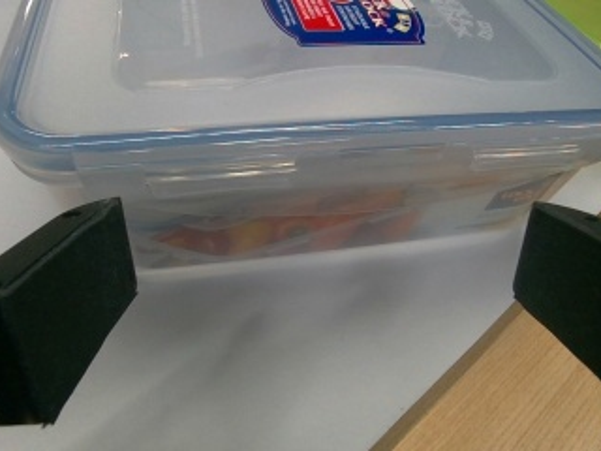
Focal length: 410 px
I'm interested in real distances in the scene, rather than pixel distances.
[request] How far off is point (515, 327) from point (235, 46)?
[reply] Close to 15.5 centimeters.
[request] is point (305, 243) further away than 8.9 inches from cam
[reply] no
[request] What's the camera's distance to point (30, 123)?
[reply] That's 9.5 centimeters.
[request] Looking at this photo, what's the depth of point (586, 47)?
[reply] It's about 14.9 centimeters away.
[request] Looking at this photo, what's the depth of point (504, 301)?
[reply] 16.0 centimeters, roughly.
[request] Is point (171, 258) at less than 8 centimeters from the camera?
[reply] no
